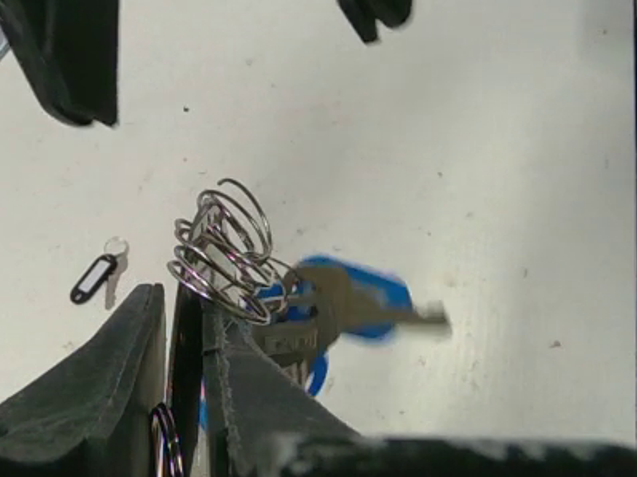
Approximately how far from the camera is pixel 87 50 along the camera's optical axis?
13.3 centimetres

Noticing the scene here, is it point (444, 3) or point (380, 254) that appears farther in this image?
point (444, 3)

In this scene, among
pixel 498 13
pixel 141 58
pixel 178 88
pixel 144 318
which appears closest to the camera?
pixel 144 318

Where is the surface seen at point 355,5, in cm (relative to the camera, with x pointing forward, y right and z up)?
(10.7, 0.5, 3.6)

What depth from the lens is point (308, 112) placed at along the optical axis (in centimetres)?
58.5

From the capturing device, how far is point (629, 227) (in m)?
0.43

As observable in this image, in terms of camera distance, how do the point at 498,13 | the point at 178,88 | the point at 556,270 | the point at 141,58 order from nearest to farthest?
the point at 556,270
the point at 498,13
the point at 178,88
the point at 141,58

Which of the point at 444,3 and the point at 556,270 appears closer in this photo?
the point at 556,270

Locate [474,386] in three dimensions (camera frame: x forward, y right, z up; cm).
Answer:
(39.2, 8.2, -8.0)

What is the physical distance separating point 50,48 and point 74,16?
1.1cm

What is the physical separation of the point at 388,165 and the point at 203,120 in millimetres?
192

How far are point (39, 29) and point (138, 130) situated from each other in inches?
21.16

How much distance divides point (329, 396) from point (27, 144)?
0.46m

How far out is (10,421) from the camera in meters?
0.07

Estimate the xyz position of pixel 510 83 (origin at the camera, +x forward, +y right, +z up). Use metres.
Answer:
(0.540, 0.140, 0.116)

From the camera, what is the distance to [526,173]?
0.48 metres

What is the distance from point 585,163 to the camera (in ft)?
1.55

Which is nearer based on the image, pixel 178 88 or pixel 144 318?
pixel 144 318

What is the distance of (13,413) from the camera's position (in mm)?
77

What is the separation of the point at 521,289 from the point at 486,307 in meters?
0.02

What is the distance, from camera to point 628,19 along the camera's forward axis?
0.55 m

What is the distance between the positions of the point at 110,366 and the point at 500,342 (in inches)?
13.36

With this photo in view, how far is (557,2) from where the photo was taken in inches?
23.05
